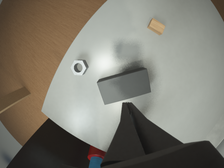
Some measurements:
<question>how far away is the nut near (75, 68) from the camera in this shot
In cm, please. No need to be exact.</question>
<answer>24 centimeters</answer>
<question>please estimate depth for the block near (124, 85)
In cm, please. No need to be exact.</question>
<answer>22 centimeters</answer>
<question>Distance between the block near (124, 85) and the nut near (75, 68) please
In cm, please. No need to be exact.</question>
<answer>14 centimeters</answer>
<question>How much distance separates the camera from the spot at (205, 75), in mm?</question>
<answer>240 millimeters</answer>
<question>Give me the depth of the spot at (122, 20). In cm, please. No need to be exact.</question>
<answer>21 centimeters</answer>
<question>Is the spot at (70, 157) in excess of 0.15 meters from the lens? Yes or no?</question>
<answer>Yes</answer>
